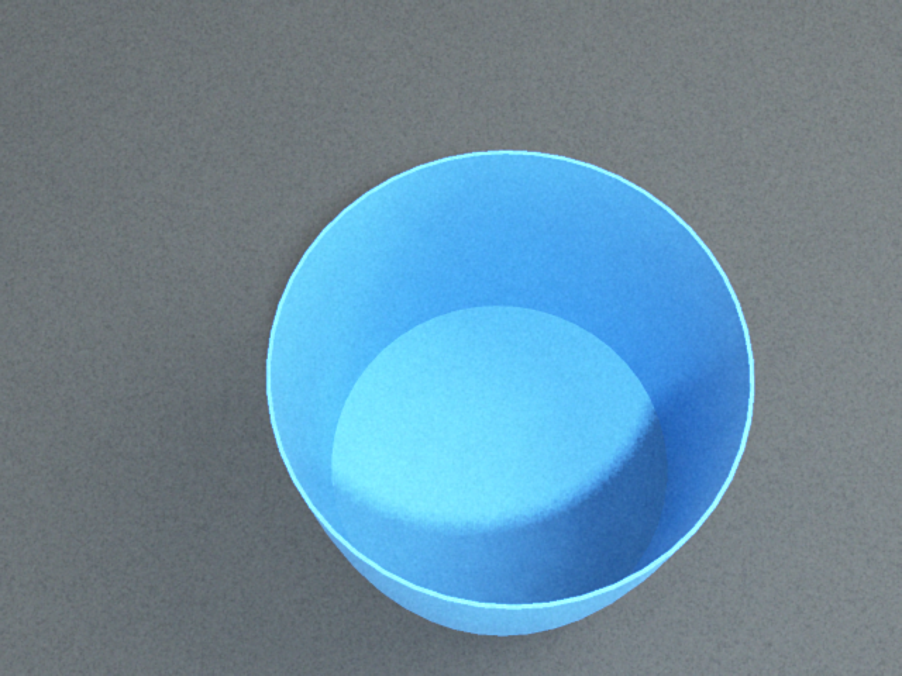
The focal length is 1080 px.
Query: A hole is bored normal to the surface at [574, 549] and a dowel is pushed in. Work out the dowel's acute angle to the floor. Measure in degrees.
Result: 90°
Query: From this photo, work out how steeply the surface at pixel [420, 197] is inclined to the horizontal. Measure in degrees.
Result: 90°
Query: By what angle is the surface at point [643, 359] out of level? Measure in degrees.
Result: 84°
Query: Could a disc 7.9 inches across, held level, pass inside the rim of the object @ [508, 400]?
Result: no
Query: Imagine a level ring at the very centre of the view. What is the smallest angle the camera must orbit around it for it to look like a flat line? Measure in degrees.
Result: 68°
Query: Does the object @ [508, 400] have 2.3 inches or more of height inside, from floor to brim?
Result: yes
